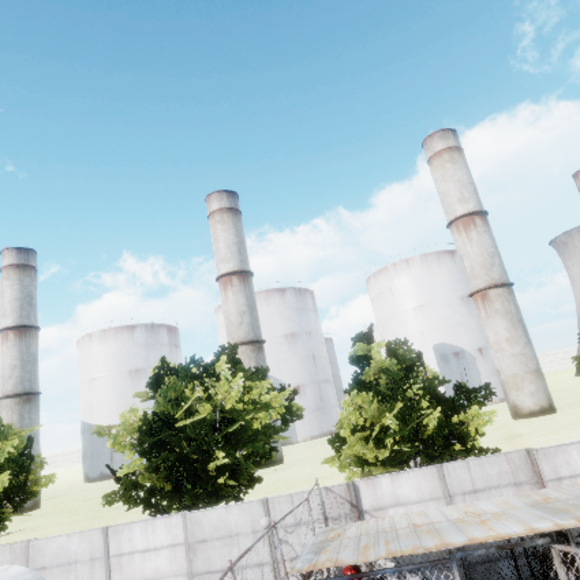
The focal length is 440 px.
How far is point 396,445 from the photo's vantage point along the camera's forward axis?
1591 centimetres

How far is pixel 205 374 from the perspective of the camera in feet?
65.9

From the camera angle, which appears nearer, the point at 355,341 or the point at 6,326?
the point at 355,341

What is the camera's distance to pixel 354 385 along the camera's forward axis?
687 inches

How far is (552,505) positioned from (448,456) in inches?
207

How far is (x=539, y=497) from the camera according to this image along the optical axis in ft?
37.1

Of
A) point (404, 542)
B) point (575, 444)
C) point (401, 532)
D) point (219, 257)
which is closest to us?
point (404, 542)

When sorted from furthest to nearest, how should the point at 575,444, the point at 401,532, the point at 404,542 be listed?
the point at 575,444 > the point at 401,532 > the point at 404,542

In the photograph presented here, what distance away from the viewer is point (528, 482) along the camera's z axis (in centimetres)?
1385

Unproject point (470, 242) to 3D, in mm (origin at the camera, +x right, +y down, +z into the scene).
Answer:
(25239, -6886, 60903)

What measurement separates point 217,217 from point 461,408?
57667 mm

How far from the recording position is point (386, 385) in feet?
59.3

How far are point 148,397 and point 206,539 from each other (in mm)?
7642

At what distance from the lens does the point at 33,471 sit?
2082 centimetres

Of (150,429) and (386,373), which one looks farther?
(150,429)

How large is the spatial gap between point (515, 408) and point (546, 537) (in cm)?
5370

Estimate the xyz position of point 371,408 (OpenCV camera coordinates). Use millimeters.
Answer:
(2975, 4255, 16010)

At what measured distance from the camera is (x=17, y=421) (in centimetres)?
6746

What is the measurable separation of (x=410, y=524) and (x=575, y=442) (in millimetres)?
6479

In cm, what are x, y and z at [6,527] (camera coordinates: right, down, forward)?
(-1237, 1028, 1944)

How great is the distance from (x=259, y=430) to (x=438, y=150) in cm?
5773

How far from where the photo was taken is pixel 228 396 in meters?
19.7
